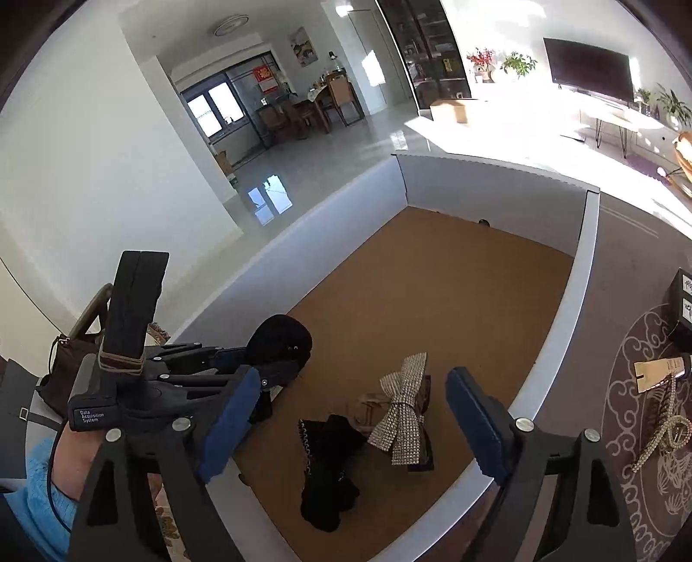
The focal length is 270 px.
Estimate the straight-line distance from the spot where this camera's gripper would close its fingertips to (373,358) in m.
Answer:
0.140

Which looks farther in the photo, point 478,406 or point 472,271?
point 472,271

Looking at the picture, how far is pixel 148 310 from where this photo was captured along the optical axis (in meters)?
0.101

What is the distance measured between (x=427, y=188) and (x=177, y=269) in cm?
197.3

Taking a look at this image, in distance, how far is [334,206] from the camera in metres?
0.336

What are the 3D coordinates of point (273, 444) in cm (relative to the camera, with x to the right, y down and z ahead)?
(-7.9, 15.1, 23.4)

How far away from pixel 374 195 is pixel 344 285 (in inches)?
5.59

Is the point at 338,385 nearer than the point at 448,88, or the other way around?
the point at 338,385

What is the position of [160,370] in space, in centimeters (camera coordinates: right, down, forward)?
(-13.1, 5.1, 14.4)

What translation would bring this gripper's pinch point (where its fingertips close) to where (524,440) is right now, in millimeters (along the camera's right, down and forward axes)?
(51, 7, -70)

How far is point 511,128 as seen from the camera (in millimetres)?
1862

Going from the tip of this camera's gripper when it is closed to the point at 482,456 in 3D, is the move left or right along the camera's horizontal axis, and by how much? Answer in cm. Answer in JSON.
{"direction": "right", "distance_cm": 4.3}

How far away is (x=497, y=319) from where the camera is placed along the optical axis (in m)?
0.241

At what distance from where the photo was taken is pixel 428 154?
33.2cm

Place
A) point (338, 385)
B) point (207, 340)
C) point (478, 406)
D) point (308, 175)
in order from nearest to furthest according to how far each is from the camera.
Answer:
point (478, 406) → point (338, 385) → point (207, 340) → point (308, 175)

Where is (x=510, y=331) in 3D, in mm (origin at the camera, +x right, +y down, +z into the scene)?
(157, 34, 226)

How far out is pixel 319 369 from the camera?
279mm

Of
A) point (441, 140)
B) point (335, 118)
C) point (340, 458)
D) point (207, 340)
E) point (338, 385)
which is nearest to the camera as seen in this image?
point (340, 458)

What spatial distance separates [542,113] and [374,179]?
8.844ft

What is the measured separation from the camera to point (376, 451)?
20.1cm

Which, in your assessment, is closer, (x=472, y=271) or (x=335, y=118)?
(x=472, y=271)

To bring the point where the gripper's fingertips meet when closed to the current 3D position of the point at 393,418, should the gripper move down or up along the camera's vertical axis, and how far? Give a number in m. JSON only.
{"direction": "down", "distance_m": 0.045}

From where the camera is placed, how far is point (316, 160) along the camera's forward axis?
2739 millimetres

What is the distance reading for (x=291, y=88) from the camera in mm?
4057

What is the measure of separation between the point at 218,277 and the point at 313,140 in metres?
3.006

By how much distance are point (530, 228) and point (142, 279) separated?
15.44 inches

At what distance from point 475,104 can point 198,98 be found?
470.5 cm
